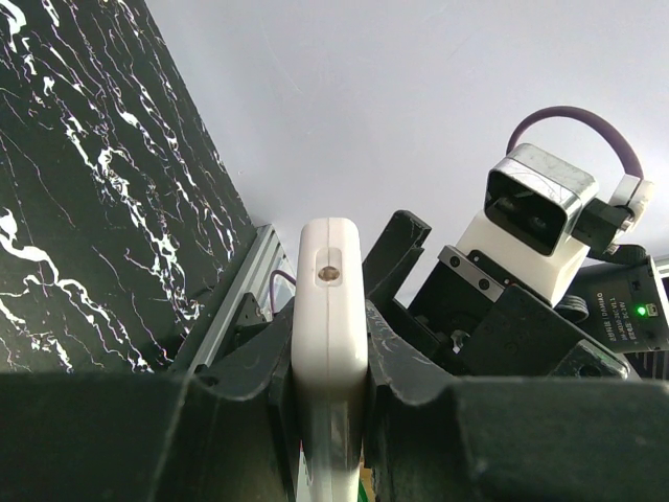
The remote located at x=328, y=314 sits 4 inches from the camera.
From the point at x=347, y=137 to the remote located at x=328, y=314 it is 26 inches.
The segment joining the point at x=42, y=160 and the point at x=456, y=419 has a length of 16 inches.
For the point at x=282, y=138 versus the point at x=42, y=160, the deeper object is the point at x=282, y=138.
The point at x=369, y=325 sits 4 inches from the camera.
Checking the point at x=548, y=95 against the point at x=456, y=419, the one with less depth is the point at x=456, y=419.
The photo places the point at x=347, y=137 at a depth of 28 inches.
